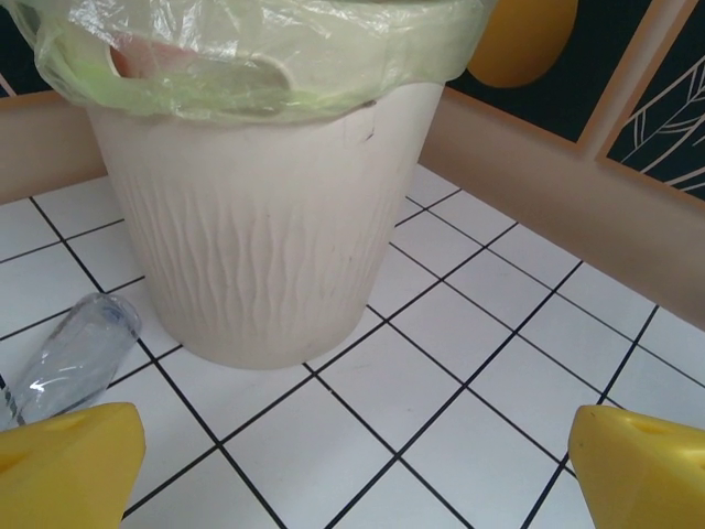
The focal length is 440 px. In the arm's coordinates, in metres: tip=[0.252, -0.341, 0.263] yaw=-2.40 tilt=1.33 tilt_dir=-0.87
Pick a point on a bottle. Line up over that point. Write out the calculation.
Bottle: pixel (64, 377)
Spot straight below the gripper: below the image
Gap right in the image ≈ -0.203 m
Gap up in the image ≈ 0.160 m
Image right, in the arm's axes = (cos(yaw), sin(yaw)) = (cos(-2.40), sin(-2.40)) = (-0.737, -0.675)
Image up, in the arm's axes = (-sin(yaw), cos(yaw)) = (0.675, -0.737)
Move = gap right * image right + gap up * image up = -0.203 * (-0.737, -0.675) + 0.160 * (0.675, -0.737) = (0.258, 0.019) m
Target = tip + move = (0.252, -0.341) + (0.258, 0.019) = (0.510, -0.322) m
Distance to move = sqrt(0.258^2 + 0.019^2) = 0.259 m
Already lined up (within 0.02 m)? 0.259 >= 0.02, so no
